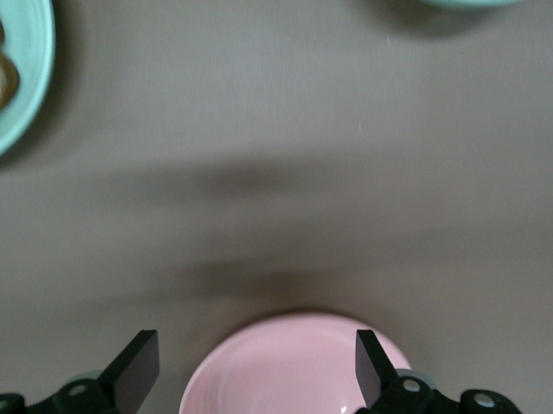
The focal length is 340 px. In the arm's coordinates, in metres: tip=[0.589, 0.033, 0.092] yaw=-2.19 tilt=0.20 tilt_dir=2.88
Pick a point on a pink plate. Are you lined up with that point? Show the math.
Pink plate: at (289, 364)
Spot straight below the gripper: (256, 256)
Offset right in the image ~ 0.023 m
Offset up in the image ~ -0.096 m
Image right, in the arm's axes = (cos(yaw), sin(yaw)) = (cos(-2.19), sin(-2.19)) = (-0.580, -0.814)
Image up, in the arm's axes = (-sin(yaw), cos(yaw)) = (0.814, -0.580)
Move = offset right * image right + offset up * image up = 0.023 * (-0.580, -0.814) + (-0.096) * (0.814, -0.580) = (-0.091, 0.037) m
Goal = tip + move = (0.589, 0.033) + (-0.091, 0.037) = (0.498, 0.070) m
Length of the move = sqrt((-0.091)**2 + 0.037**2) = 0.098 m
Lined up (within 0.02 m)? 0.098 >= 0.02, so no
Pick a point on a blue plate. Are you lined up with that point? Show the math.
Blue plate: at (28, 19)
Spot straight below the gripper: (256, 256)
Offset right in the image ~ -0.131 m
Offset up in the image ~ 0.165 m
Image right, in the arm's axes = (cos(yaw), sin(yaw)) = (cos(-2.19), sin(-2.19)) = (-0.580, -0.814)
Image up, in the arm's axes = (-sin(yaw), cos(yaw)) = (0.814, -0.580)
Move = offset right * image right + offset up * image up = -0.131 * (-0.580, -0.814) + 0.165 * (0.814, -0.580) = (0.210, 0.011) m
Goal = tip + move = (0.589, 0.033) + (0.210, 0.011) = (0.799, 0.044) m
Length of the move = sqrt(0.210**2 + 0.011**2) = 0.210 m
Lined up (within 0.02 m)? 0.210 >= 0.02, so no
